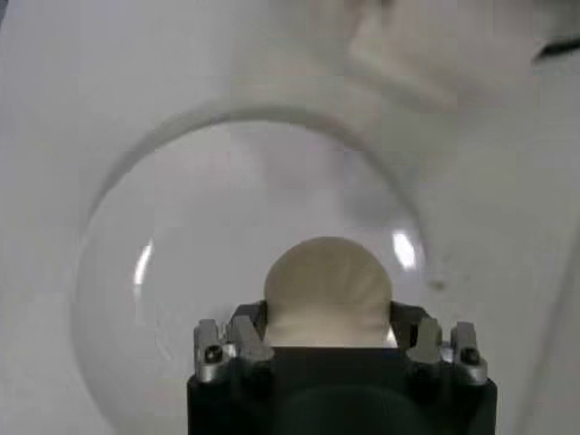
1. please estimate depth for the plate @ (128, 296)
Approximately 13.3 in
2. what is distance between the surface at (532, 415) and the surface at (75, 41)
Approximately 23.5 in
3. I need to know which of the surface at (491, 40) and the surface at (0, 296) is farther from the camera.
The surface at (491, 40)
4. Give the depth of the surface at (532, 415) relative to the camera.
Approximately 16.7 in
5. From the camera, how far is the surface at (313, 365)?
Approximately 6.0 in
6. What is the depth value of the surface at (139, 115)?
Approximately 13.4 in
